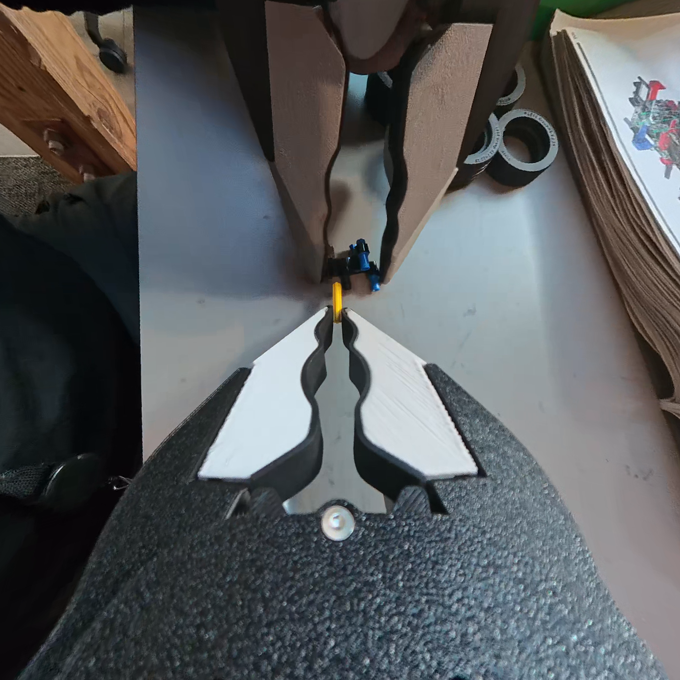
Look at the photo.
Between the point at x=279, y=68 and the point at x=155, y=484, the more distant from the lens is the point at x=279, y=68.
Between the point at x=560, y=674 and the point at x=474, y=155, the more distant from the lens is the point at x=474, y=155.
Between the point at x=382, y=531 and the point at x=186, y=226, the more distant from the lens is the point at x=186, y=226.
Relative to the camera, the point at x=235, y=139 sits at a depth of 0.168 m.
